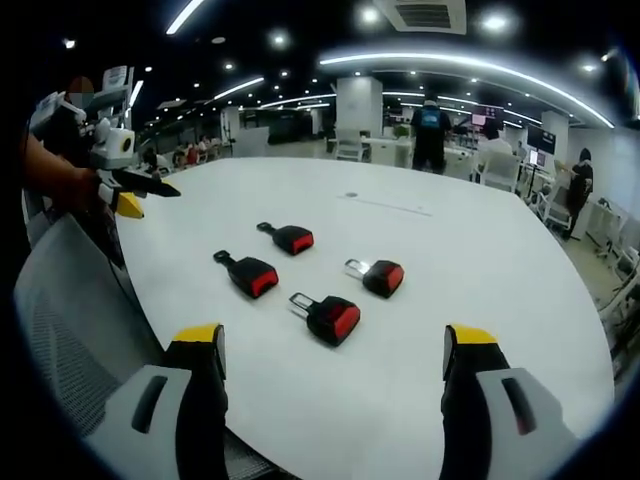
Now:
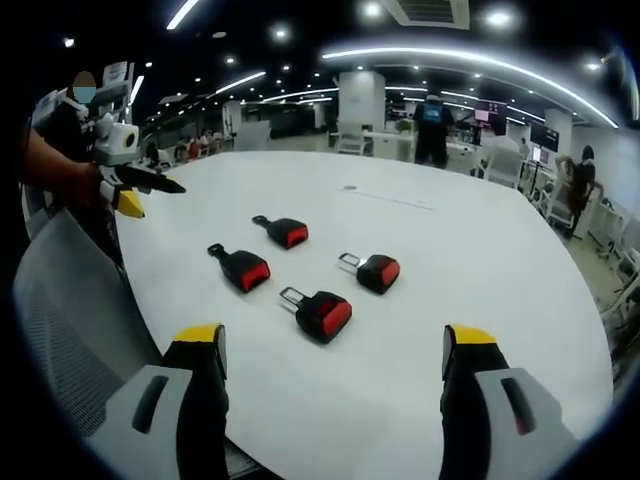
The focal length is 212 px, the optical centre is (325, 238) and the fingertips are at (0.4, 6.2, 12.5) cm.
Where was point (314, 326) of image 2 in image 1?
[325, 330]
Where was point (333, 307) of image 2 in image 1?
[343, 311]
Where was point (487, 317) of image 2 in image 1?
[487, 318]
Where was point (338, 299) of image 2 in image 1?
[347, 304]
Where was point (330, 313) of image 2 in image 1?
[340, 317]
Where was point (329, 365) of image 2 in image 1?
[337, 368]
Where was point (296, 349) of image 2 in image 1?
[306, 352]
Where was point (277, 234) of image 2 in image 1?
[283, 241]
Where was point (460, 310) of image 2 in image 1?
[461, 311]
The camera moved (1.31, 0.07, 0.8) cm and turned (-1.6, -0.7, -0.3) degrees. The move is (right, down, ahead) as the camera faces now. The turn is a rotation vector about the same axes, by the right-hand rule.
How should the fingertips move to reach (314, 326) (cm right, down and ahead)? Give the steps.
Match in image 1: (325, 330)
Lens distortion: small
Without the rotation = (325, 330) rotated by (1.6, 0.7, 0.3) degrees = (327, 323)
Disparity in x = 327 - 314 = 13 px
Pixels from centre = 327 - 325 = 2 px
Depth = (focal length * move right - pixels from centre * move ahead) / disparity = (212 * 1.31 - 2 * 0.8) / 13 = (277.72 - 1.6) / 13 = 276.12 / 13 = 21.2 cm
Right of the camera ≈ -1.2 cm
Down from the camera ≈ 9.3 cm
From the fingertips = (right, down, depth) - fingertips = (-1.2, 9.3, 21.2) - (0.4, 6.2, 12.5) = (-1.6, 3.1, 8.7) cm
Between the fingers? no
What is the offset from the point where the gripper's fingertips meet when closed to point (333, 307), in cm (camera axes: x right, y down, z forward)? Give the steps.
Match in image 1: (343, 311)
Lens distortion: small
Without the rotation = (343, 311) rotated by (1.6, 0.7, 0.3) degrees = (345, 305)
Disparity in x = 345 - 333 = 12 px
Pixels from centre = 345 - 325 = 20 px
Depth = (focal length * move right - pixels from centre * move ahead) / disparity = (212 * 1.31 - 20 * 0.8) / 12 = (277.72 - 16) / 12 = 261.72 / 12 = 21.8 cm
Right of the camera ≈ 0.8 cm
Down from the camera ≈ 7.3 cm
From the fingertips = (right, down, depth) - fingertips = (0.8, 7.3, 21.8) - (0.4, 6.2, 12.5) = (0.4, 1.1, 9.3) cm
Between the fingers? no
